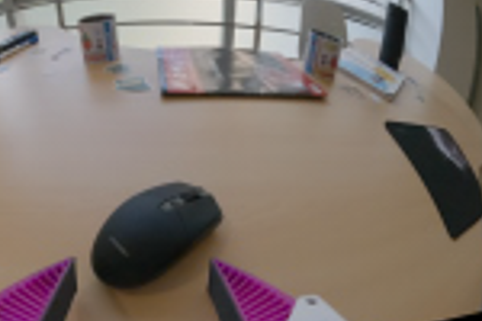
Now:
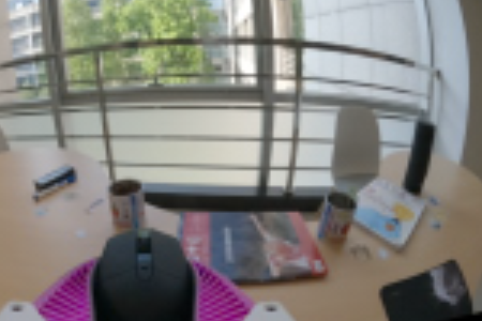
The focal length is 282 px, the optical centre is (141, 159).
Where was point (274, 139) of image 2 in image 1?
[236, 25]
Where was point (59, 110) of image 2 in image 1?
[11, 10]
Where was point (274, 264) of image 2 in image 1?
[269, 83]
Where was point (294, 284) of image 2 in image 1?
[293, 101]
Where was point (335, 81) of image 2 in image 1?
out of view
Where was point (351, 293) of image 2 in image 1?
[356, 118]
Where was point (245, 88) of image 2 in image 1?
out of view
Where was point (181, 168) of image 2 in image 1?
hidden
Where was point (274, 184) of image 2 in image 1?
hidden
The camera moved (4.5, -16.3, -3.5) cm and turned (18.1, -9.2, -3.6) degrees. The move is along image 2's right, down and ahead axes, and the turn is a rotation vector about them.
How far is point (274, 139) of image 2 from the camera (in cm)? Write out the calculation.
Same point in image 1: (236, 25)
Lens distortion: too large to triangulate
Depth ≈ 170.6 cm
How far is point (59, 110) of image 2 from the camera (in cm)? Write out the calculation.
Same point in image 1: (11, 10)
Lens distortion: too large to triangulate
Depth ≈ 207.9 cm
